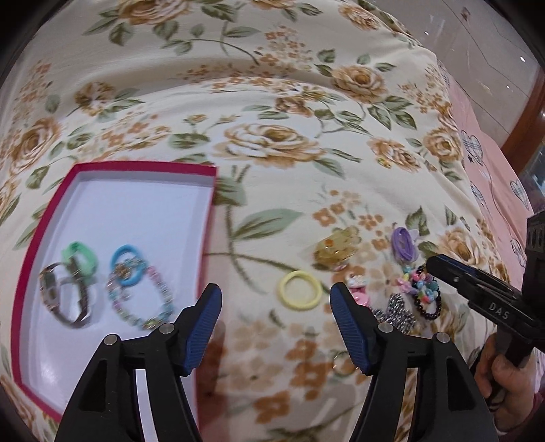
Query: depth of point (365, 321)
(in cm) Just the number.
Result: 7.9
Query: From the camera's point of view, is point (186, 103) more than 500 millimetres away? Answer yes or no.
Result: no
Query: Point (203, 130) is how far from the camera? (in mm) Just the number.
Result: 285
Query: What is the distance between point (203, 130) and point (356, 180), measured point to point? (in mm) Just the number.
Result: 244
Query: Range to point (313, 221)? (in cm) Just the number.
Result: 23.4
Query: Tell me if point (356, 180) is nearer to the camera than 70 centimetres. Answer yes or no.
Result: yes
